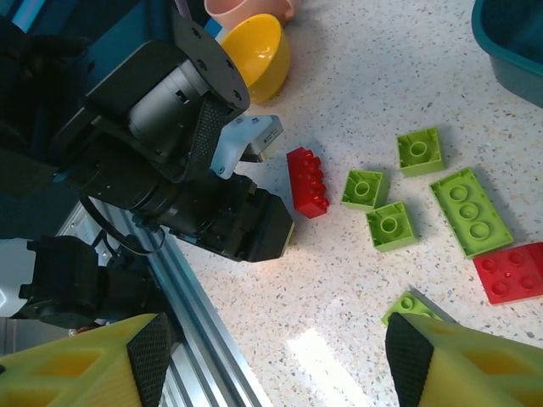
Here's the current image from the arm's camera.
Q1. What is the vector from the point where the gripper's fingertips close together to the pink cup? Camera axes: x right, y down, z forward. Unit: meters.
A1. (-0.060, -0.274, 0.313)

